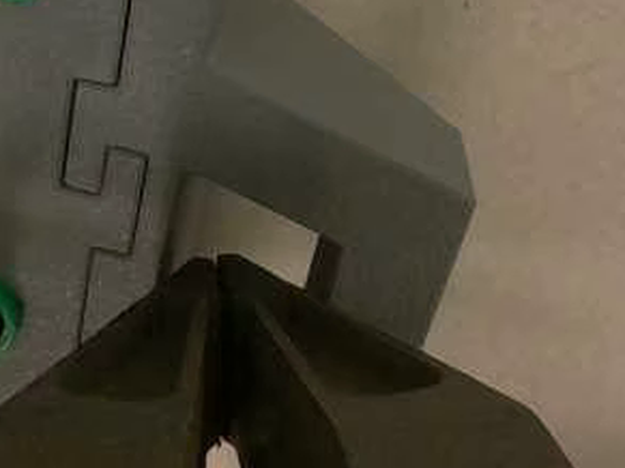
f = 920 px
What's the range from the camera to the spot at (600, 5)?
A: 8.3 cm B: 21.7 cm C: 35.1 cm D: 13.4 cm
D
What is the distance between the camera and the spot at (336, 232)?
A: 11.3 cm B: 5.5 cm
A
Depth-wise, the spot at (20, 335) or the spot at (331, 348): which comes first?
A: the spot at (331, 348) B: the spot at (20, 335)
A
What's the depth to the spot at (209, 52)?
A: 10.3 cm B: 14.5 cm
A
How distant is the spot at (376, 31) from the spot at (331, 348)?
A: 9.4 cm B: 15.7 cm C: 5.6 cm D: 3.3 cm
C
Tell me the distance from the viewpoint to the spot at (447, 28).
A: 23.5 cm B: 40.5 cm C: 13.7 cm D: 69.6 cm
C
From the camera's point of view, is the spot at (376, 31) more than 7 cm away?
A: No B: Yes
B
